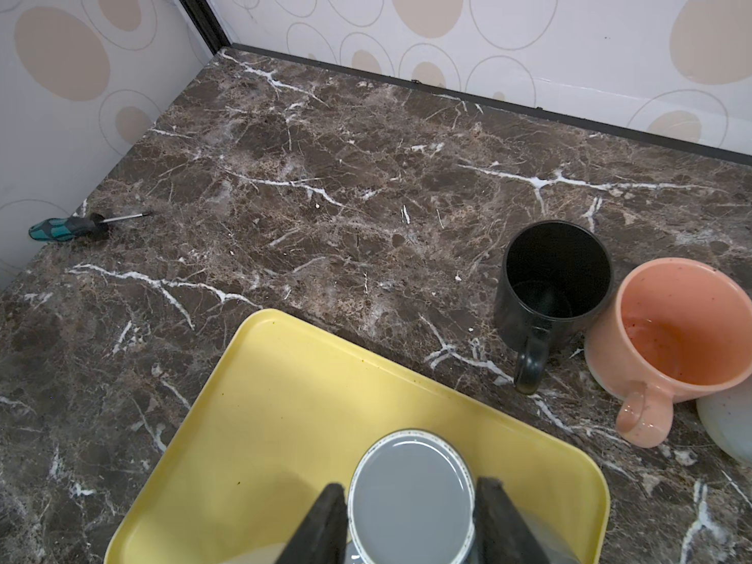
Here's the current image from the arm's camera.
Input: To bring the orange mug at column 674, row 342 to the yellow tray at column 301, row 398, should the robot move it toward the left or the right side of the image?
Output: left
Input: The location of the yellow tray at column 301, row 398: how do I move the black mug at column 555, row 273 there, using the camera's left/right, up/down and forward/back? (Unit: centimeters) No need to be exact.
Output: 25 left, 12 down, 2 forward
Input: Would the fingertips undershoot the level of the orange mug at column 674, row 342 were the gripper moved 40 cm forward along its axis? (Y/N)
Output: N
